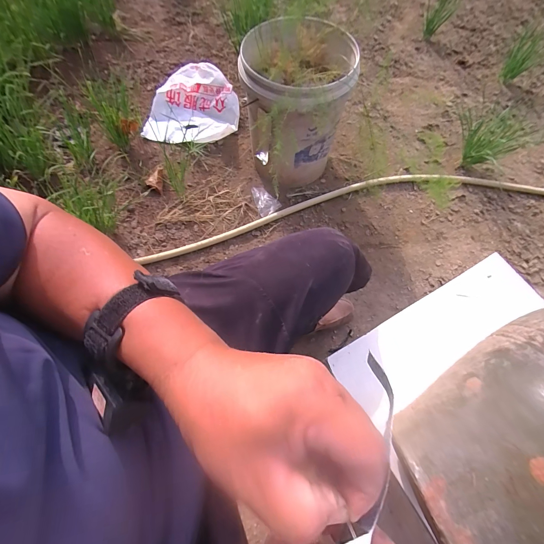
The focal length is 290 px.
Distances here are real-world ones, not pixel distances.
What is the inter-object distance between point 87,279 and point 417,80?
144.7 centimetres

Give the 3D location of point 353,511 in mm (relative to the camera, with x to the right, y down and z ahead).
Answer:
(42, 122, 150)

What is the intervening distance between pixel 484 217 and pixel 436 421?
3.021 ft

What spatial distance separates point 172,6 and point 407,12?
109.3 centimetres

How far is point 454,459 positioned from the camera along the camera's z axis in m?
0.255

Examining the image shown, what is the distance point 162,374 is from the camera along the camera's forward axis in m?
0.178

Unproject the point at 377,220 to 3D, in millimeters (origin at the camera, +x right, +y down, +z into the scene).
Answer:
(344, -168, 951)

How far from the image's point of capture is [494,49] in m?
1.251

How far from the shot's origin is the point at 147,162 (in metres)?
1.023

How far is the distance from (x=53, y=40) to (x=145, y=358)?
1747 mm

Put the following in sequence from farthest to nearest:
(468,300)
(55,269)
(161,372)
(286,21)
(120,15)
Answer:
(120,15), (286,21), (468,300), (55,269), (161,372)

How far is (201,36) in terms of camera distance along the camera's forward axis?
122.9cm

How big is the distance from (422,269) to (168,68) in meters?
1.304

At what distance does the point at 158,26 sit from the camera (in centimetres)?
137.5

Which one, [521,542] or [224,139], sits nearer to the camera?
[521,542]

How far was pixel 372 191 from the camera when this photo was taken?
0.971 metres

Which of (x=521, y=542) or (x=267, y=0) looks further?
(x=267, y=0)

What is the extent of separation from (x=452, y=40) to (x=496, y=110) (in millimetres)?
425

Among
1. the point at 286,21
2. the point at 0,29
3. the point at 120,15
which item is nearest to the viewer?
the point at 286,21

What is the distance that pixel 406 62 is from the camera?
48.39 inches

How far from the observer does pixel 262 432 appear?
14.5 cm

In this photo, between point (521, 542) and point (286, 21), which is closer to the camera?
point (521, 542)

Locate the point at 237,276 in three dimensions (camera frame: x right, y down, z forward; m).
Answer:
(-0.042, 0.006, 0.363)
